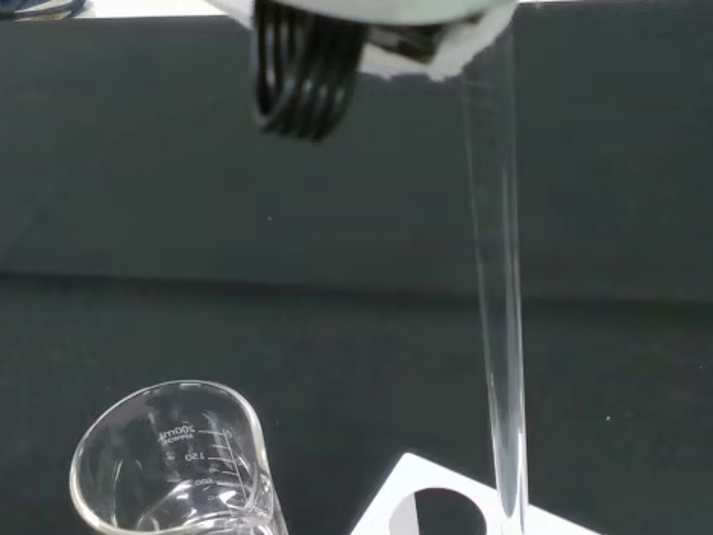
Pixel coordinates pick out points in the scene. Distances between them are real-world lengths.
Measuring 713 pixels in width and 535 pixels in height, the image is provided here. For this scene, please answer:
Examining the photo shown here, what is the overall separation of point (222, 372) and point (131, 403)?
139 millimetres

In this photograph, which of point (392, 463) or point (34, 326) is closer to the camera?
point (392, 463)

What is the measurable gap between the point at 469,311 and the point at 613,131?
7.27 inches

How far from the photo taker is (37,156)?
2.145 feet

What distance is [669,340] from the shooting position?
46.1cm

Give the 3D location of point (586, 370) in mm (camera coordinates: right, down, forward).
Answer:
(110, 50, 452)

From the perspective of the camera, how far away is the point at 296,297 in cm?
51.2

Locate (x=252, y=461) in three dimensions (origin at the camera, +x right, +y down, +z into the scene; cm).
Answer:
(-3.7, 6.8, 32.5)

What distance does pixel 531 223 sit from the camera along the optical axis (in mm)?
538

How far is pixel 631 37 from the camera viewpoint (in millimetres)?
683

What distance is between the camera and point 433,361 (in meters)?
0.47

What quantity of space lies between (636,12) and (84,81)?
0.43 metres

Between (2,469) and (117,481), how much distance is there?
5.27 inches

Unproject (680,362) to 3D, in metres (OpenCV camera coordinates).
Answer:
(0.152, 0.045, 0.449)

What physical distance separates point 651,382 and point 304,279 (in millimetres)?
191

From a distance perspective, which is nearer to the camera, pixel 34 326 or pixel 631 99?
pixel 34 326

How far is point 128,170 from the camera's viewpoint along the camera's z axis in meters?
0.63

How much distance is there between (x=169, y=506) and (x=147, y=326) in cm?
15.6

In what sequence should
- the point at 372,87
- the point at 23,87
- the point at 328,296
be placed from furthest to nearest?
the point at 23,87 > the point at 372,87 > the point at 328,296

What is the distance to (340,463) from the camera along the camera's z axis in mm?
425

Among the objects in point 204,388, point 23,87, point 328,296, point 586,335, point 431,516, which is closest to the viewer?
point 431,516

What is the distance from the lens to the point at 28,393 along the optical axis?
0.48 meters

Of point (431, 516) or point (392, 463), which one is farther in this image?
point (392, 463)
